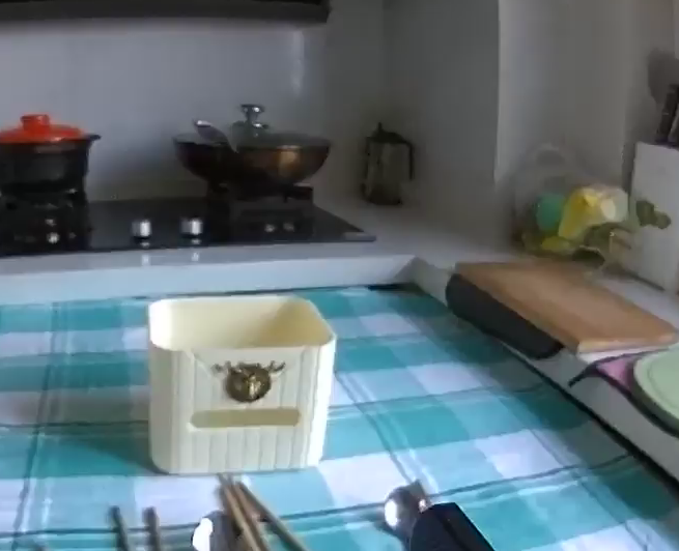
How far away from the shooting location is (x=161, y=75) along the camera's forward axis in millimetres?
1423

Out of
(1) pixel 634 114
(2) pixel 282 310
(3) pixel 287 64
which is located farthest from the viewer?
(3) pixel 287 64

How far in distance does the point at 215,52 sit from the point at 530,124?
2.446ft

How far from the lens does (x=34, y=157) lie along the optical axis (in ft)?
3.434

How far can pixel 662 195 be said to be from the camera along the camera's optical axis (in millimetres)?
1082

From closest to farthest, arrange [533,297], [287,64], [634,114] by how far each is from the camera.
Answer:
[533,297]
[634,114]
[287,64]

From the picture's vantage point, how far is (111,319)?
874mm

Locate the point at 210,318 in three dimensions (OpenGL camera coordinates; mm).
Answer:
(-129, -43, -634)

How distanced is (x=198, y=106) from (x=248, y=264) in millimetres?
631

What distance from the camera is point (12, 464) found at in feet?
1.697

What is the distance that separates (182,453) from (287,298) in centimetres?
19.5

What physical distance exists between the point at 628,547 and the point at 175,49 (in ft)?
4.451

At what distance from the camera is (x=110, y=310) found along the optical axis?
0.897m

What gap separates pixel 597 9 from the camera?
115.6cm

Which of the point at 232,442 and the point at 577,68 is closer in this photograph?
the point at 232,442

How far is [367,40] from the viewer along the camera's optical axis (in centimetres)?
160.1

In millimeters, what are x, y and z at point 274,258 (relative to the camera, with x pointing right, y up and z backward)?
(-107, 28, -1052)

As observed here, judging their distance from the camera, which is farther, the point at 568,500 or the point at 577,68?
the point at 577,68

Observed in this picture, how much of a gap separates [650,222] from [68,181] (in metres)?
1.101

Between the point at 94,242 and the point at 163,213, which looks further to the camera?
the point at 163,213

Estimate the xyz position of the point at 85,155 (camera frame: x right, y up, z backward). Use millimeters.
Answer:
(-474, 236, -1140)

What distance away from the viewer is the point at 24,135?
3.445 feet

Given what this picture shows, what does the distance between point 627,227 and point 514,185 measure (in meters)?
0.253
